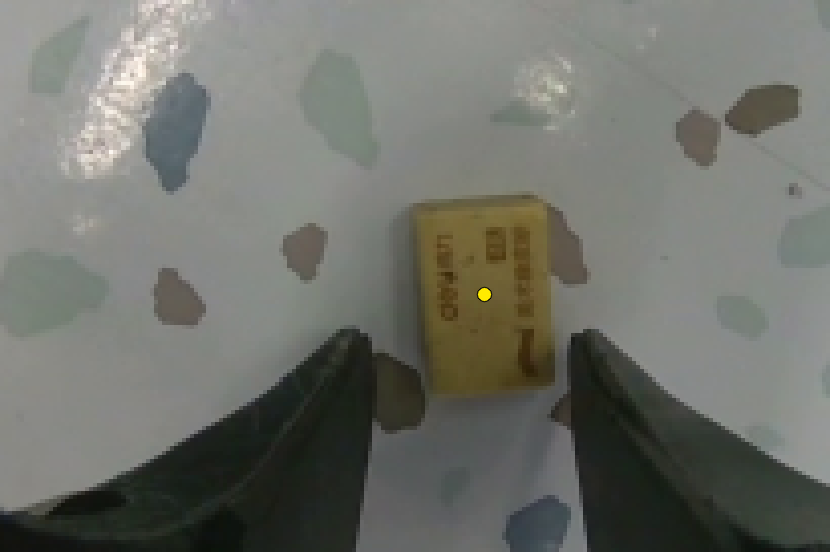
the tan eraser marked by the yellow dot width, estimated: 2.1 cm
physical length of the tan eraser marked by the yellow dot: 3.3 cm
